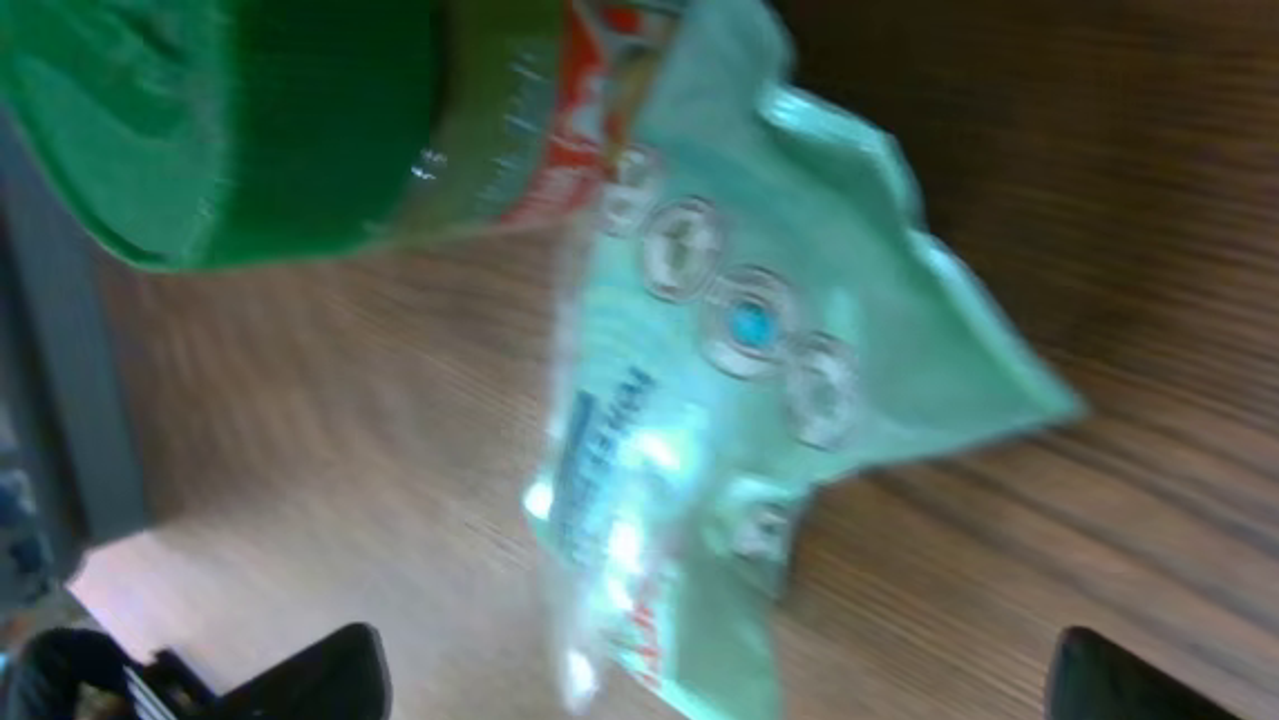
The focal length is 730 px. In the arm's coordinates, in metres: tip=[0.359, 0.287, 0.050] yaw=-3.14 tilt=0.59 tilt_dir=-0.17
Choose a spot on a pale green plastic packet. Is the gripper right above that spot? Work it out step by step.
Pale green plastic packet: at (797, 354)
Where the gripper would land: (872, 502)
Offset right in the picture ~ 0.004 m
Offset up in the picture ~ 0.040 m
Picture right, in the arm's axes = (cos(yaw), sin(yaw)) = (cos(-3.14), sin(-3.14)) = (-1.000, -0.002)
Picture up, in the arm's axes = (-sin(yaw), cos(yaw)) = (0.002, -1.000)
Move = offset right * picture right + offset up * picture up = 0.004 * (-1.000, -0.002) + 0.040 * (0.002, -1.000) = (-0.004, -0.040) m
Target = tip + move = (0.359, 0.287) + (-0.004, -0.040) = (0.355, 0.247) m
Distance to move = sqrt((-0.004)**2 + (-0.040)**2) = 0.040 m
Lined up (within 0.02 m)? 0.040 >= 0.02, so no
